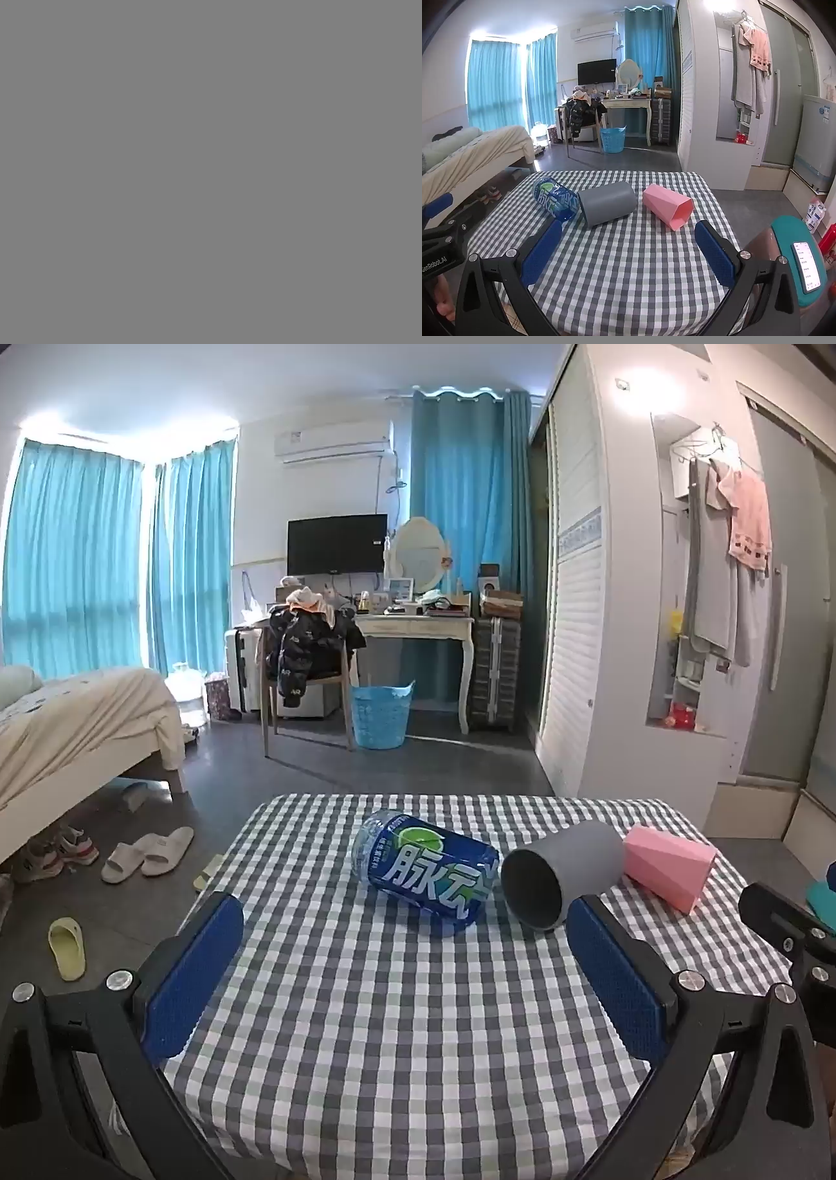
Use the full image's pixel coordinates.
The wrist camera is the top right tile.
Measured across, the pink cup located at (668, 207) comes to 0.058 meters.
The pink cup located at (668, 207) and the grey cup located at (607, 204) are 0.109 meters apart.
